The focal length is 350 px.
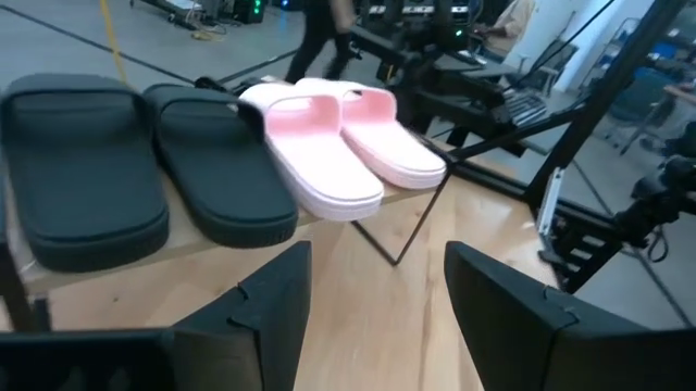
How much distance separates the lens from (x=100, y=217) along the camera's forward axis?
20.4cm

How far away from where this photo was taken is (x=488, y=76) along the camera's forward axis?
798mm

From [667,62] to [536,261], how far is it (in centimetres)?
555.2

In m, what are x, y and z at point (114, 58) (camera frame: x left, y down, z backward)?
(1.822, -1.088, -2.689)

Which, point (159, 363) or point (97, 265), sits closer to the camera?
point (159, 363)

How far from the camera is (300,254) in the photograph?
0.308 feet

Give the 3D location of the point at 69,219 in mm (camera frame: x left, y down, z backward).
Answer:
(159, 12, -197)

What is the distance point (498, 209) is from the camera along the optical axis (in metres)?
0.768

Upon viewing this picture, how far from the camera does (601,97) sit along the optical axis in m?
0.688

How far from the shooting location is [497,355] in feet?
0.254

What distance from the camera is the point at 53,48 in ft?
8.297

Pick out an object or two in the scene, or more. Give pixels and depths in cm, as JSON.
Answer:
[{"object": "black slides", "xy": [152, 163], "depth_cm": 25.9}]

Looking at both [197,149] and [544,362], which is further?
[197,149]

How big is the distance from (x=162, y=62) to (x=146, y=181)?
319.9cm

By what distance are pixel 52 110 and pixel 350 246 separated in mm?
373

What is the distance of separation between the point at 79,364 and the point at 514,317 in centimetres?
7.1

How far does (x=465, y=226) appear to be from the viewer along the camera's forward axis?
2.194 feet
